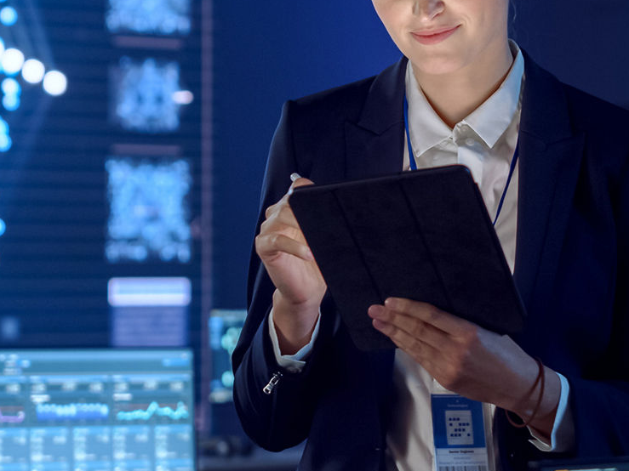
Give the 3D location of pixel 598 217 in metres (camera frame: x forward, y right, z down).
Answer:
(1.33, 0.29, -0.02)

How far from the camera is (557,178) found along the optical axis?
1325 millimetres

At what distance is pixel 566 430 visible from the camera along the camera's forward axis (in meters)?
1.20

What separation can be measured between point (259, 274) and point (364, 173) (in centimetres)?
17

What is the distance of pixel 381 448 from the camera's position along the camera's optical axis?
1.25 metres

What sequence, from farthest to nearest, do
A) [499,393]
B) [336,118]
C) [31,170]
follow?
[31,170]
[336,118]
[499,393]

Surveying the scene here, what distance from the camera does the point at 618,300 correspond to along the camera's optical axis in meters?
1.36

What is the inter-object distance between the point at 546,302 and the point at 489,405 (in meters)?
0.13

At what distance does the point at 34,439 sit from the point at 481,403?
72.9 inches

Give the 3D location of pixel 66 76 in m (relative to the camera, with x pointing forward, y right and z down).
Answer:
(4.78, -0.93, -0.59)

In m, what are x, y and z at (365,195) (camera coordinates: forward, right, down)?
(1.11, 0.04, -0.03)

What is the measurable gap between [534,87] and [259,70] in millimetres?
3751

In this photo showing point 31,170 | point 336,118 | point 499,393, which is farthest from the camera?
point 31,170

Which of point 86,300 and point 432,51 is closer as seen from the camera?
point 432,51

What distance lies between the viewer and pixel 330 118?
4.63ft

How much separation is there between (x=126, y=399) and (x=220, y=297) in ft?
6.77

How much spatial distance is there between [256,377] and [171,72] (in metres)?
3.73

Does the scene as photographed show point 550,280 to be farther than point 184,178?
No

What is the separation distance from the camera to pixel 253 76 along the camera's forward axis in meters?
5.05

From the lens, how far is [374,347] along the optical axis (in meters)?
1.25

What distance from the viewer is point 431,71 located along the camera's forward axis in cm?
138

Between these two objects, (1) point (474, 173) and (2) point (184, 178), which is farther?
(2) point (184, 178)

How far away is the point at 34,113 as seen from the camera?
473cm
